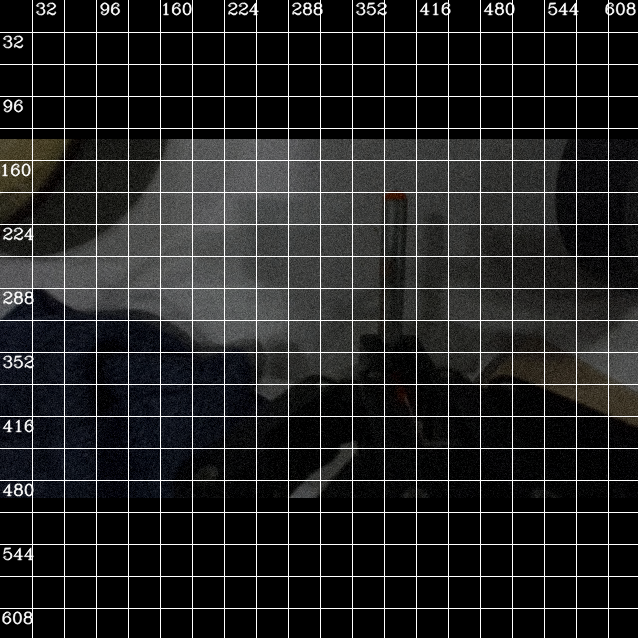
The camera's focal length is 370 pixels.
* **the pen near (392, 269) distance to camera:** 15.3 centimeters
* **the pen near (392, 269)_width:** 1.1 centimeters
